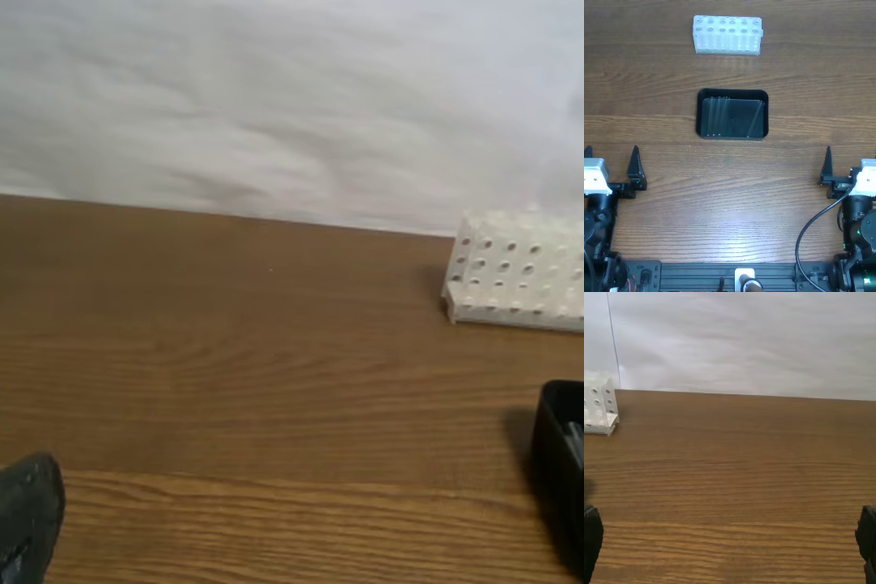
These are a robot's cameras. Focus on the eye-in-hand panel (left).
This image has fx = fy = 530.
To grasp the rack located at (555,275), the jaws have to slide right.
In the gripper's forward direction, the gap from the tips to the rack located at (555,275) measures 14.0 in.
